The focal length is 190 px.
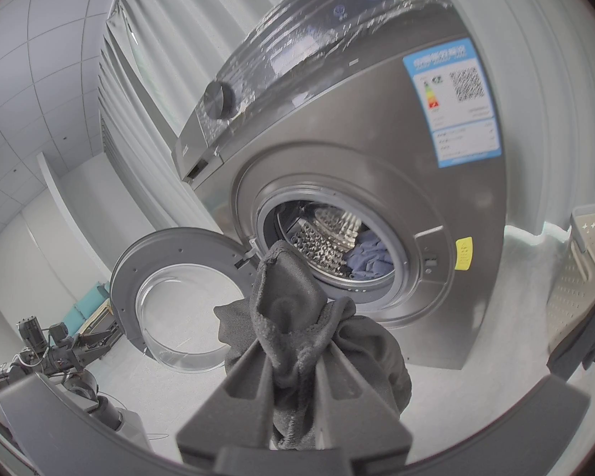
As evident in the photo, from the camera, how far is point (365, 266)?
1.615ft

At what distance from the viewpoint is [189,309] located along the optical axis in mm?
425

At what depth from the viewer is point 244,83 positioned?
18.6cm

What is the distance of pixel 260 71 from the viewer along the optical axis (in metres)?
0.17

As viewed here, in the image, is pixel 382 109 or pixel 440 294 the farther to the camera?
pixel 440 294

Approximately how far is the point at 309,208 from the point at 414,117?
573 millimetres

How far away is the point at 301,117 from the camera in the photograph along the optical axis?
192mm

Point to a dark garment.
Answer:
(592, 329)

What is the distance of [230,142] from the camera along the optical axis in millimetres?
269

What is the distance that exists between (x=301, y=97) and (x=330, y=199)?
0.14 m

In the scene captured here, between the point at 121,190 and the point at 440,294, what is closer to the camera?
the point at 440,294

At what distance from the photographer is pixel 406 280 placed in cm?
27.7

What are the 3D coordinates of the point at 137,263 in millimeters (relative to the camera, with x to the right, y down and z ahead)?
(-372, 63, 344)

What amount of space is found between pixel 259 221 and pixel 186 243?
0.598 ft

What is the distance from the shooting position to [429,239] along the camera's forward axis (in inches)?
8.48

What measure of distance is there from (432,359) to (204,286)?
2.082 ft

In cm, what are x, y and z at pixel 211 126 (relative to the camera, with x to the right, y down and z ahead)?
(-14.2, -18.6, 25.9)

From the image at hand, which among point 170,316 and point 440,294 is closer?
point 440,294
